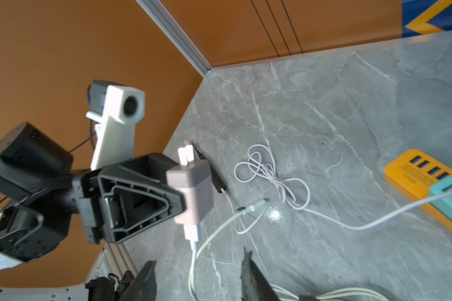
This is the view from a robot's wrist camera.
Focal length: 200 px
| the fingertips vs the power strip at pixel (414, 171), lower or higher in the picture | Lower. |
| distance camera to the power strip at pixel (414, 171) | 27 centimetres. |
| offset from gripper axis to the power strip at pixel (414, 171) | Right 29 centimetres, down 5 centimetres. |
